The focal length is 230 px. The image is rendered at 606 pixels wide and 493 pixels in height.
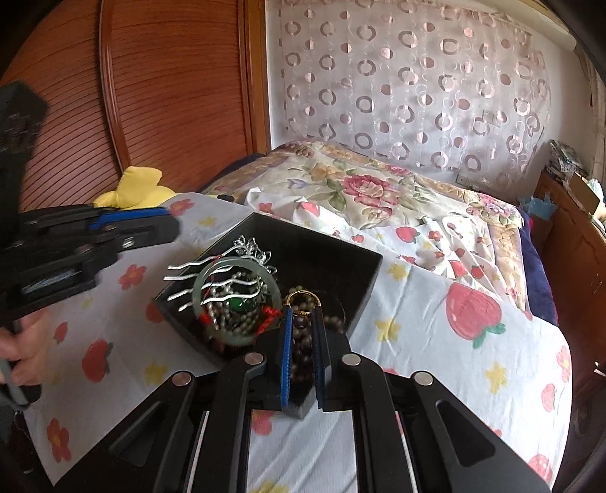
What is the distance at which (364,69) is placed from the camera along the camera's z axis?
1316 mm

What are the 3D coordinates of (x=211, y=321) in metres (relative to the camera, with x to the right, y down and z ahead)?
(-0.064, 0.047, 0.153)

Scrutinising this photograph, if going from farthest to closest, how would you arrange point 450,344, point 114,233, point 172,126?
point 172,126 > point 450,344 > point 114,233

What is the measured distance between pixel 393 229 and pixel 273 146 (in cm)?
184.1

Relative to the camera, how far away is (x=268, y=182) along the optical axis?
89.6 cm

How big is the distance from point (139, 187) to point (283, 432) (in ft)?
2.143

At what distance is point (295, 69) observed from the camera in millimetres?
1535

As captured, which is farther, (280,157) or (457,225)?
(280,157)

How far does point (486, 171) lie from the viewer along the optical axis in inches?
52.20

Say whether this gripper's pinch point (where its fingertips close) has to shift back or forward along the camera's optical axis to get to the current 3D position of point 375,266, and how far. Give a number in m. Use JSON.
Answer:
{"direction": "forward", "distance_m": 0.040}

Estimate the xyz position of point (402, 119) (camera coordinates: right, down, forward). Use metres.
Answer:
(0.777, -1.051, 1.459)

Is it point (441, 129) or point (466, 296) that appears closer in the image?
point (466, 296)

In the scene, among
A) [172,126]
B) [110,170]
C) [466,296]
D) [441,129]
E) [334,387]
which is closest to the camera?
[334,387]

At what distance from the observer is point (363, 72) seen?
1.340 m

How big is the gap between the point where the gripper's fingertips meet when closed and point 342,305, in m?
0.072

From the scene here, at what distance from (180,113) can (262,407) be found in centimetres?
101.3

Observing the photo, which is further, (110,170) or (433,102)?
(433,102)

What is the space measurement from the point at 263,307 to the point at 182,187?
909 millimetres

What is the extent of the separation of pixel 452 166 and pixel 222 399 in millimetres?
2026

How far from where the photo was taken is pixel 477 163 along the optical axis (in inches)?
52.69

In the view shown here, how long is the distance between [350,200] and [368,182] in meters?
0.206

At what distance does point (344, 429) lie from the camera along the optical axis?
12.9 centimetres

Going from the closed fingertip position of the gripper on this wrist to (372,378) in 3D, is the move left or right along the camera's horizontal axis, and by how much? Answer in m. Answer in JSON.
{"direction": "right", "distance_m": 0.022}

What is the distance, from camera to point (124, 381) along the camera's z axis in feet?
0.465

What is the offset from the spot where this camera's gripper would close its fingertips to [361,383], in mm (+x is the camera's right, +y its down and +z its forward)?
(18, 4, -64)

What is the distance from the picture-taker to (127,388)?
0.451 ft

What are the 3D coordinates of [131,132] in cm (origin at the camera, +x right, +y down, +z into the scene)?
(-59.1, -42.8, 56.5)
